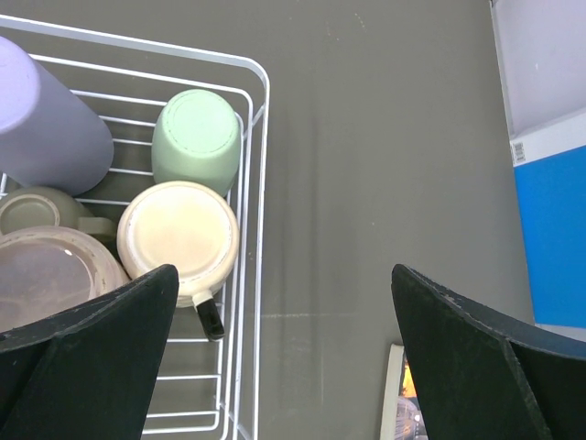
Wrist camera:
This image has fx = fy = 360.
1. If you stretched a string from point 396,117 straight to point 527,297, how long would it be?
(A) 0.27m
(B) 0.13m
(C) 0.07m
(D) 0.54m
(A)
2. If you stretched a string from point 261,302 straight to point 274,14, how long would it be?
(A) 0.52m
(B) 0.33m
(B)
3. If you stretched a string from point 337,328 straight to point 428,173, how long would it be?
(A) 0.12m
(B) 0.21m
(B)
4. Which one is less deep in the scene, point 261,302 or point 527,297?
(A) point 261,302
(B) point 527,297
(A)
